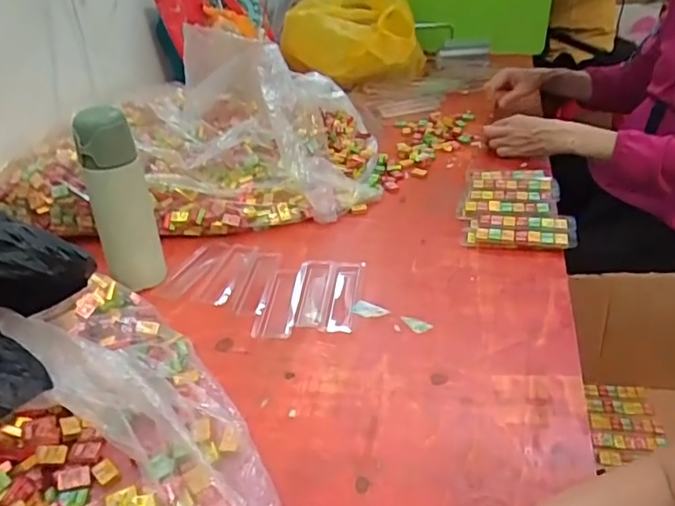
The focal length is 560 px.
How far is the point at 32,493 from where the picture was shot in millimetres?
475

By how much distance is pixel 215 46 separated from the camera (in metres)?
1.014

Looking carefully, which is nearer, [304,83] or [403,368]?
[403,368]

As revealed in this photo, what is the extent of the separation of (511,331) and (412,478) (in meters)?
0.221

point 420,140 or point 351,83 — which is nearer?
point 420,140

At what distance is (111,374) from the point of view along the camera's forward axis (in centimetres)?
49.9

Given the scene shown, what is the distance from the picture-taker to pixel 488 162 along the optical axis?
100.2cm

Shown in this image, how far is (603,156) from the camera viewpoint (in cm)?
93.3

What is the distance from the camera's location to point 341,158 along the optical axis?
96.9 cm

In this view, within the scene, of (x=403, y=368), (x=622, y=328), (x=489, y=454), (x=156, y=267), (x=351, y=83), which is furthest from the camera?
(x=351, y=83)

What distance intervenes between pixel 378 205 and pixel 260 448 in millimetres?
468

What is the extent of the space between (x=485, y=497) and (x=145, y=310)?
1.413 ft

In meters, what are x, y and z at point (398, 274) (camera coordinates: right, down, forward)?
(0.081, 0.028, 0.740)

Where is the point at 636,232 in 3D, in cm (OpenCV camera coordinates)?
(52.5, -3.6, 98.1)

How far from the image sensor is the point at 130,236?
71.7 cm

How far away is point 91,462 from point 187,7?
110.0cm

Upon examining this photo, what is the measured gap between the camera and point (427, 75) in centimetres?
136.9

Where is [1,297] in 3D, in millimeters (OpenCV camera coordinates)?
(-313, 42, 522)

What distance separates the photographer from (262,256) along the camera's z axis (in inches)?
30.58

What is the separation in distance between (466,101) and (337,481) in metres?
1.009

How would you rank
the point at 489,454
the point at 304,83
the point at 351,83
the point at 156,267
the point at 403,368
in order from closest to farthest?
the point at 489,454 < the point at 403,368 < the point at 156,267 < the point at 304,83 < the point at 351,83

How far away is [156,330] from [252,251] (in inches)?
7.65

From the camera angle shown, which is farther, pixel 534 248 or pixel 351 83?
pixel 351 83
